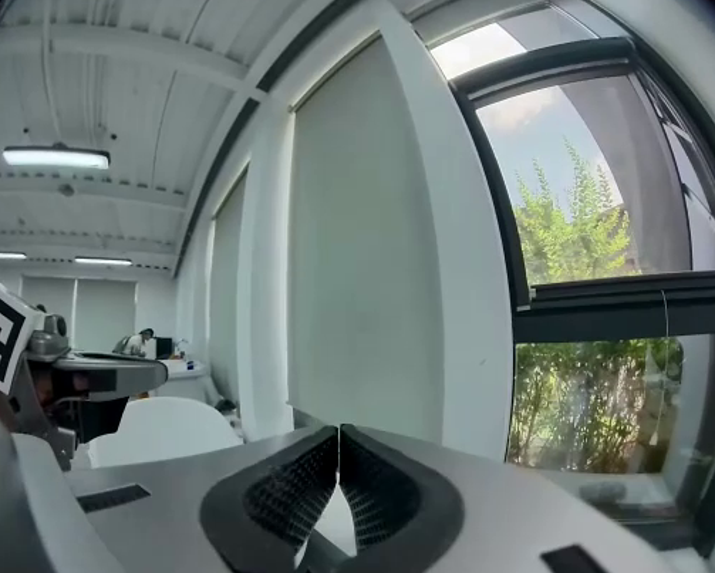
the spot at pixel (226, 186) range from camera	80.6 inches
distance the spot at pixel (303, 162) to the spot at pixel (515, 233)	43.4 inches
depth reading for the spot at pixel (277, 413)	37.5 inches
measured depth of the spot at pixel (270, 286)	41.5 inches
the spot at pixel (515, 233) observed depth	20.5 inches
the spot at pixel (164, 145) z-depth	65.0 inches
